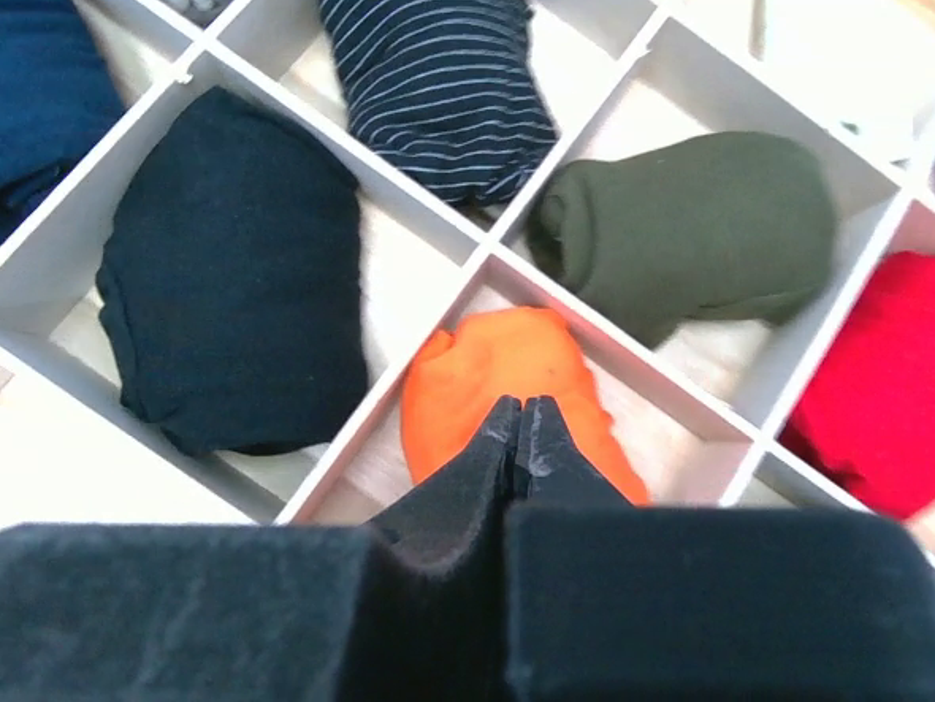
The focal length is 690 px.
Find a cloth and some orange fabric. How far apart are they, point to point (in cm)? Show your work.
Cloth: pixel (228, 281), depth ≈ 19.9 cm
Orange fabric: pixel (509, 354), depth ≈ 20.9 cm
Gap across the image ≈ 8.4 cm
Depth gap = 20.9 - 19.9 = 1.0 cm
Straight-line distance = sqrt(gap across the image^2 + depth gap^2) = sqrt(8.4^2 + 1.0^2) = 8.5 cm
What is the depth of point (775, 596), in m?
0.032
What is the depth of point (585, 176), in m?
0.225
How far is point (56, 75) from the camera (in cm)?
20.6
